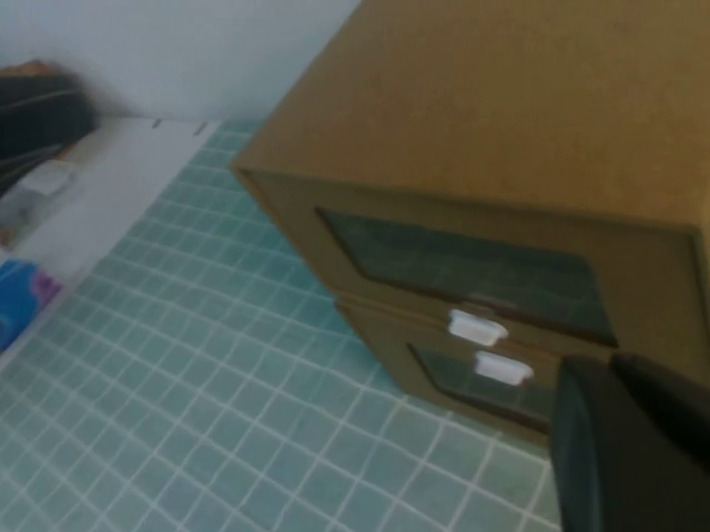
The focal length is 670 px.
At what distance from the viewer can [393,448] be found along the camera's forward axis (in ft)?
1.941

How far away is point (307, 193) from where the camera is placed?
1.313ft

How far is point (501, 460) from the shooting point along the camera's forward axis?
538 millimetres

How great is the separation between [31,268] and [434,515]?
2.623 feet

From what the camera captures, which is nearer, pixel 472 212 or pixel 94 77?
pixel 472 212

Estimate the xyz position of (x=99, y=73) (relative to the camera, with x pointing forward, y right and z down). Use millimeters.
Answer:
(1311, -478, -389)

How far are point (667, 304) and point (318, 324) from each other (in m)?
0.479

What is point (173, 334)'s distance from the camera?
85.7 cm

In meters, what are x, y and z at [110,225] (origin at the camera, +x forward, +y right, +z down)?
(1.148, -0.401, -0.082)

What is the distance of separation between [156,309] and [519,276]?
650 mm

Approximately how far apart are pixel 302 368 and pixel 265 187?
0.323m

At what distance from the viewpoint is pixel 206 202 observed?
1.047 metres

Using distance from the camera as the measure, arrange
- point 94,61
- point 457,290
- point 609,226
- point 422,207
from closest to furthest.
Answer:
point 609,226 < point 422,207 < point 457,290 < point 94,61

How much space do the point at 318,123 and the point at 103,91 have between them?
42.78 inches

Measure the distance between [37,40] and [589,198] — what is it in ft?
4.412

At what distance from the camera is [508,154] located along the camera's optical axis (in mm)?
322

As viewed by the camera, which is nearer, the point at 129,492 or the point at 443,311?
the point at 443,311

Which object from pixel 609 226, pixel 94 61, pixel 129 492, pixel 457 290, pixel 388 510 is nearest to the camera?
pixel 609 226

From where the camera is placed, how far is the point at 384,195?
1.166 feet

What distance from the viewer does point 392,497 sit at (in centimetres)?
56.2

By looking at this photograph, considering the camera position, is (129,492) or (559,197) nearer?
(559,197)

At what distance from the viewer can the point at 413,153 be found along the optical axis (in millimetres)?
357

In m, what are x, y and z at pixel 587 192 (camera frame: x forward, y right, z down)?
(0.282, 0.101, -0.034)
